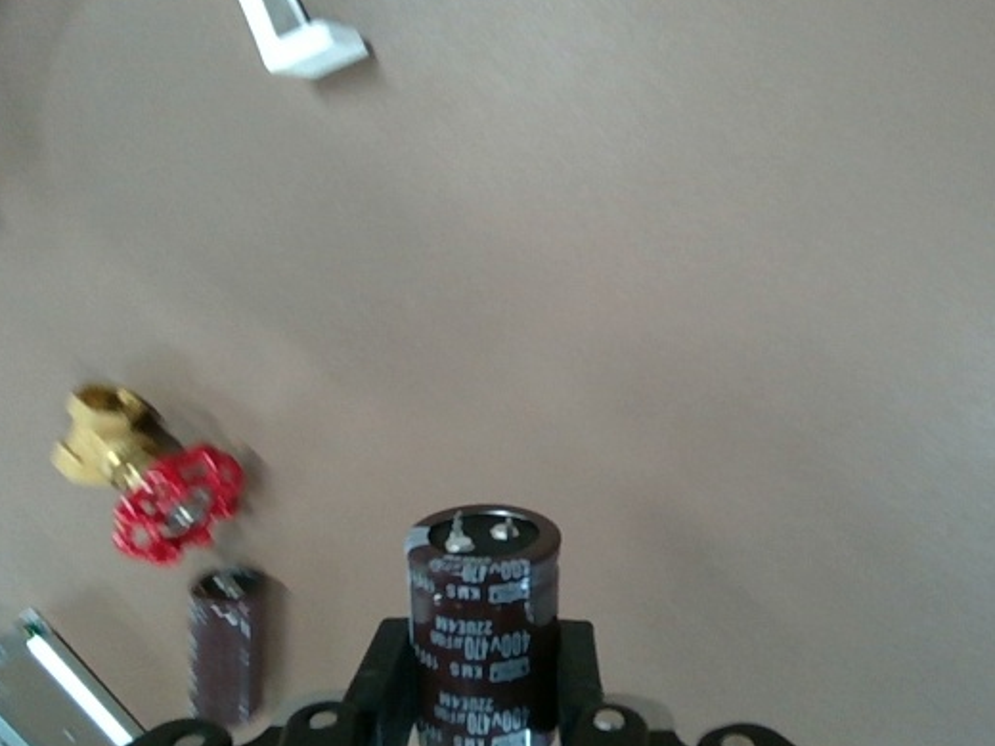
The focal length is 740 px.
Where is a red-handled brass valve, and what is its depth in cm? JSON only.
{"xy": [176, 490], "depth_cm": 26.5}
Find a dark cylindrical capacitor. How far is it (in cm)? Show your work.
Location: (483, 561)
Edge pixels: (412, 640), (557, 640)
Size in pixels = 557 − 412 = 145 px
Real size ≈ 2.8 cm
Depth = focal length × real size ÷ size in pixels = 740 × 2.8 ÷ 145 = 14.3 cm
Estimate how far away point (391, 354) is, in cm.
27.9
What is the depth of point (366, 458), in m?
0.29
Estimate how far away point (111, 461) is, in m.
0.28
